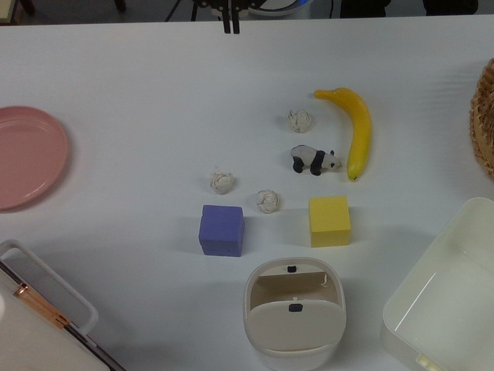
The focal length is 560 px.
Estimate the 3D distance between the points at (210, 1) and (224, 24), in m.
0.03
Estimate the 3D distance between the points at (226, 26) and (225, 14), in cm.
1.9
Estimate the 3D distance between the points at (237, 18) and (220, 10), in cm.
2.6
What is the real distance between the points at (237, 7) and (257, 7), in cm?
2.2
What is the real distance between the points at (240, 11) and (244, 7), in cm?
0.7
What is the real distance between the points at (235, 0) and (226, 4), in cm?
3.2
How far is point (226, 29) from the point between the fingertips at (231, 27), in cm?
1.5
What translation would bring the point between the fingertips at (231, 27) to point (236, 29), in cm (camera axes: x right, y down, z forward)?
0.8, 0.7, -1.2
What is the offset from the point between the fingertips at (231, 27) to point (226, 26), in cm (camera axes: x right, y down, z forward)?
-0.2, 0.5, -1.7
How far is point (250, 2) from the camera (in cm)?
61.9
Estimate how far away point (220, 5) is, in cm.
62.0
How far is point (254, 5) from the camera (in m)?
0.62
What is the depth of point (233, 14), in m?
0.64
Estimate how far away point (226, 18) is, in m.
0.64
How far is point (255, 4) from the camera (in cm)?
62.1
